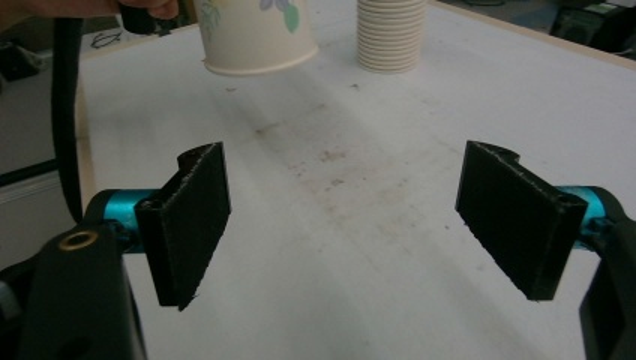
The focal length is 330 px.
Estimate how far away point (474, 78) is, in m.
0.34
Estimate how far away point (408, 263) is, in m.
0.19
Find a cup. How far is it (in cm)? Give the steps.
Pixel: (257, 38)
Opposite edges: (203, 38), (312, 38)
Span in pixels = 312 - 203 = 109 px
True span ~ 6.3 cm
Distance from the camera = focal length * true span / span in pixels = 330 * 6.3 / 109 = 19.1 cm
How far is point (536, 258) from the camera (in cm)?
8.0
